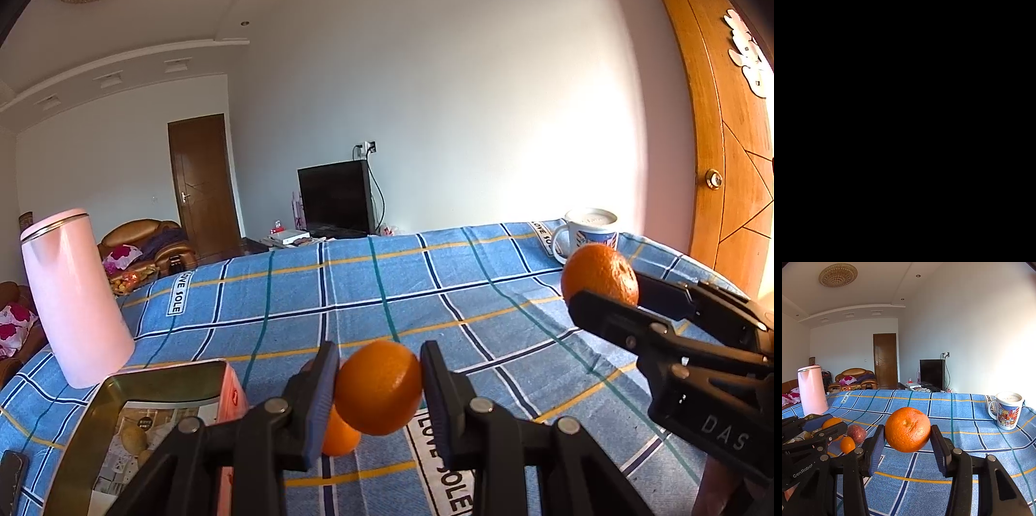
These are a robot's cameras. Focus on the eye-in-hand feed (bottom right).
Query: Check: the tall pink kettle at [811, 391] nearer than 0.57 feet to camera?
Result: No
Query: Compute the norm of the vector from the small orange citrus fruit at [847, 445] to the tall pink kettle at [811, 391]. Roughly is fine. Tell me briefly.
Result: Approximately 1 foot.
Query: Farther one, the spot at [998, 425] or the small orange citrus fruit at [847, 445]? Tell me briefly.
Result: The spot at [998, 425], it's more distant.
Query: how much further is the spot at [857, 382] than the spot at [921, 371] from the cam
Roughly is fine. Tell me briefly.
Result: The gap is 4 feet.
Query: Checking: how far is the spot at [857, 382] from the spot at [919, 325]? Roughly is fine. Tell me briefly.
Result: ~8 feet
